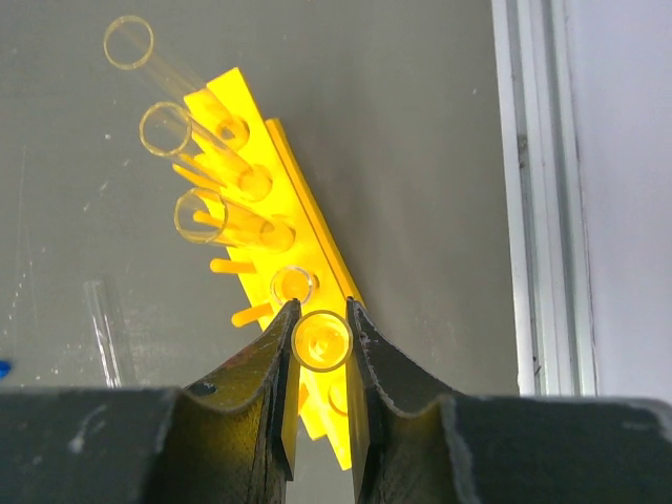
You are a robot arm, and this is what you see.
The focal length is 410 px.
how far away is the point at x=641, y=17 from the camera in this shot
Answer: 25.8 centimetres.
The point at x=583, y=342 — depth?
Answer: 32.0 centimetres.
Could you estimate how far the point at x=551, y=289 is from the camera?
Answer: 31.4 centimetres.
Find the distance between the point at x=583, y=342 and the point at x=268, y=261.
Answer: 25.7 centimetres.
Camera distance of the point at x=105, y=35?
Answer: 34.6 centimetres.
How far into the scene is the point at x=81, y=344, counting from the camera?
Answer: 33.5 centimetres.
